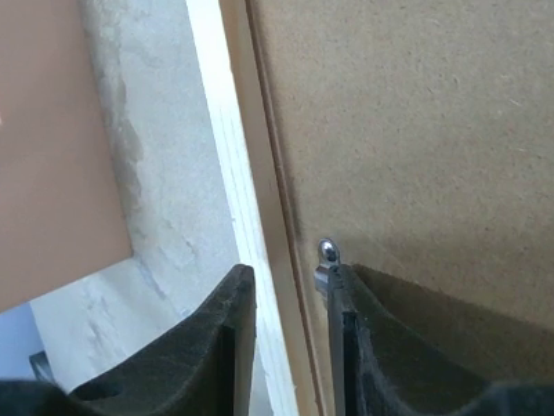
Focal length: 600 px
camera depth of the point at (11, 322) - 62.2 cm
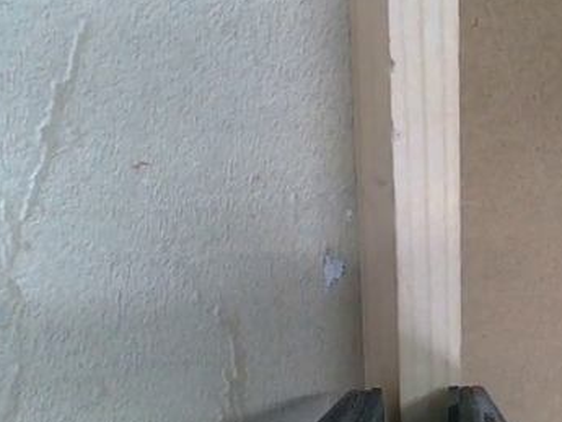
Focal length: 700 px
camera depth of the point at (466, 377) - 16.0 cm
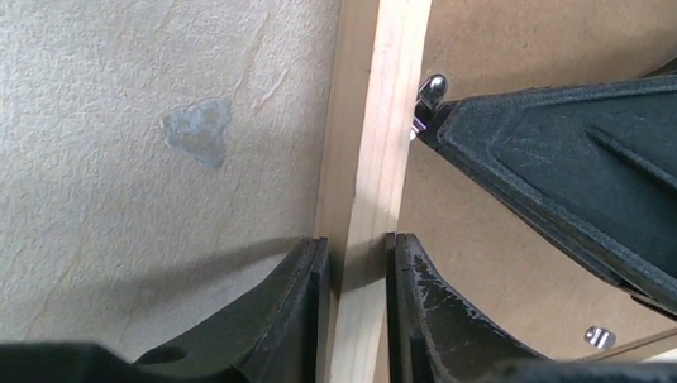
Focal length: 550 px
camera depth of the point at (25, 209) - 12.6 cm
